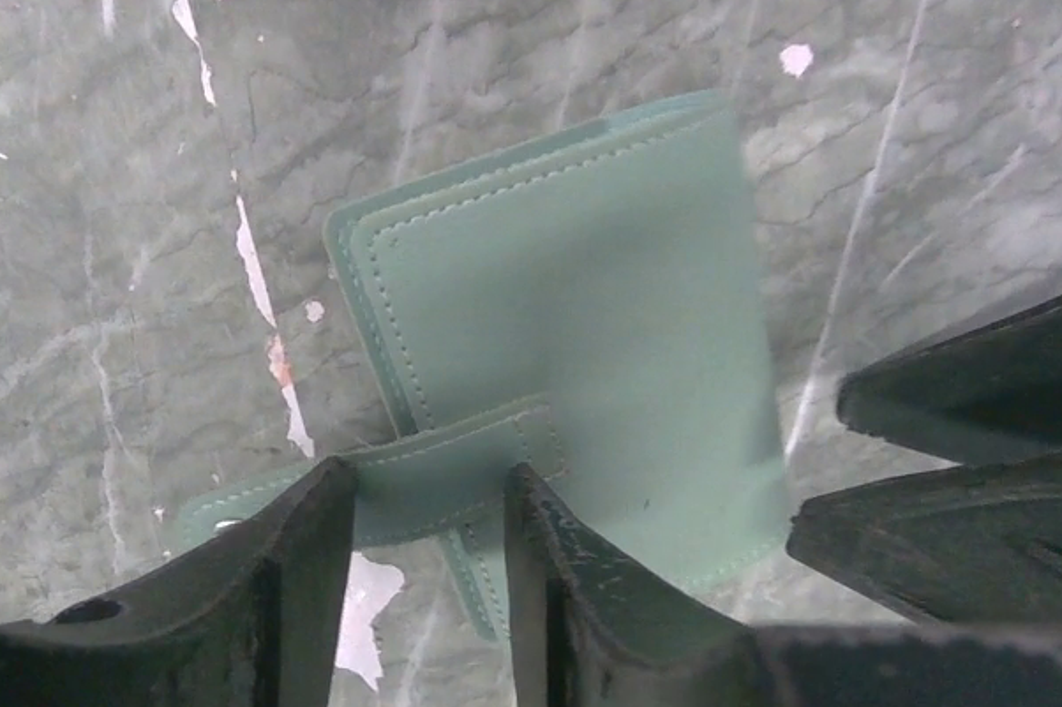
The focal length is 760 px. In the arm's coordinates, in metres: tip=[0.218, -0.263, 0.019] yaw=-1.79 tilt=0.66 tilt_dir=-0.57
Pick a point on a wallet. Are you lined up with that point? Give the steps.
Wallet: at (551, 277)
Where the gripper would land, going straight down: (417, 456)
Gap right in the image: about 0.028 m
Gap up in the image: about 0.036 m
Image right, in the arm's axes = (cos(yaw), sin(yaw)) = (cos(-1.79), sin(-1.79)) = (-0.217, -0.976)
Image up, in the arm's axes = (-sin(yaw), cos(yaw)) = (0.976, -0.217)
Move = gap right * image right + gap up * image up = 0.028 * (-0.217, -0.976) + 0.036 * (0.976, -0.217) = (0.029, -0.035) m
New position = tip + move = (0.218, -0.263) + (0.029, -0.035) = (0.247, -0.298) m
Length of the move = sqrt(0.029^2 + (-0.035)^2) = 0.045 m
Lined up (within 0.02 m)? 0.045 >= 0.02, so no
